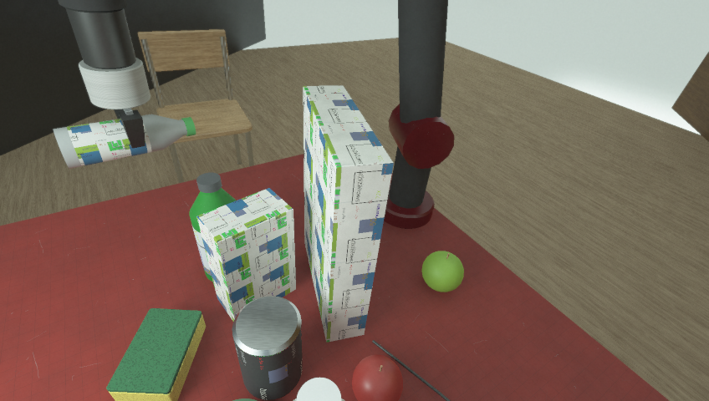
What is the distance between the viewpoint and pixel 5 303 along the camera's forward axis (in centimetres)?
49.7

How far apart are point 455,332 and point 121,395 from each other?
42.8 centimetres

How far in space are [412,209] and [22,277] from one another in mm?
641

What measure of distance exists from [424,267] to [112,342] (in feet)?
1.475

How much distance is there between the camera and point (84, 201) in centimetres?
199.5

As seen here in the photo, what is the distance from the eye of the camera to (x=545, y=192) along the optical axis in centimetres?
244.8

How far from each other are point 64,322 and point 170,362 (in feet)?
0.633

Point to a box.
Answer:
[342,206]

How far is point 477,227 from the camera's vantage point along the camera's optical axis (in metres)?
2.091

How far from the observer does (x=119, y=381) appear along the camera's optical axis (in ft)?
1.294

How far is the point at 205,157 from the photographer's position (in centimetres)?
245.7

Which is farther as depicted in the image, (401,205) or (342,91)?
(401,205)

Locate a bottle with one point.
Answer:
(116, 140)

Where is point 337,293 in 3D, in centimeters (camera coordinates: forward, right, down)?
(42.7, -2.1, 11.3)

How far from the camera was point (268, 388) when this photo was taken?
1.319ft

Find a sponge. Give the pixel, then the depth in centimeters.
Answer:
(158, 357), 41.9 centimeters

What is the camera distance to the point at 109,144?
19.81 inches

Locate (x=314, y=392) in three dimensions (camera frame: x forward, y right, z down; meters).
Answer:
(0.239, -0.027, 0.130)

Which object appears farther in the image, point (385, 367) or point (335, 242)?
point (385, 367)

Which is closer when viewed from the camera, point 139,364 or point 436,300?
point 139,364
